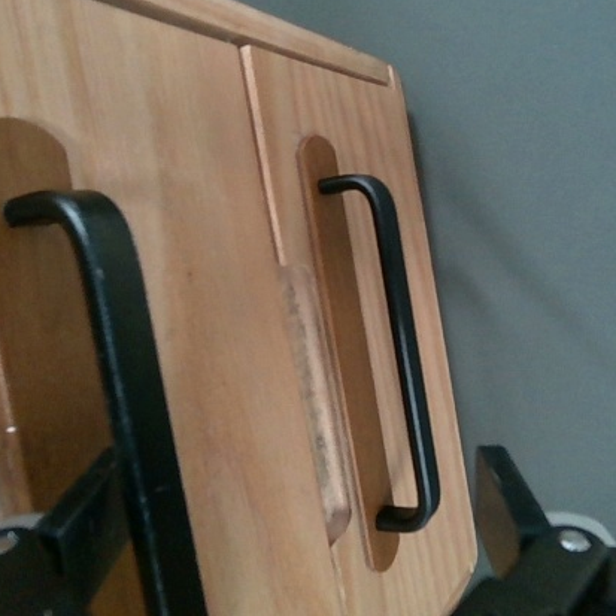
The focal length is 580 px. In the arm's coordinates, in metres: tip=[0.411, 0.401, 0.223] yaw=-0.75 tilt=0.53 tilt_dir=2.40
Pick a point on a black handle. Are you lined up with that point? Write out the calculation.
Black handle: at (404, 519)
Going straight down, the gripper lands at: (517, 295)
Offset right in the picture ≈ -0.018 m
Offset up in the picture ≈ -0.085 m
Picture right, in the arm's axes = (cos(yaw), sin(yaw)) = (cos(-0.75), sin(-0.75)) = (0.732, -0.682)
Picture up, in the arm's axes = (-sin(yaw), cos(yaw)) = (0.682, 0.732)
Move = offset right × picture right + offset up × picture up = -0.018 × (0.732, -0.682) + (-0.085) × (0.682, 0.732) = (-0.071, -0.050) m
Target = tip + move = (0.411, 0.401) + (-0.071, -0.050) = (0.340, 0.351) m
Length of the move = √((-0.071)² + (-0.050)²) = 0.087 m
Lined up (within 0.02 m)? 0.087 ≥ 0.02, so no
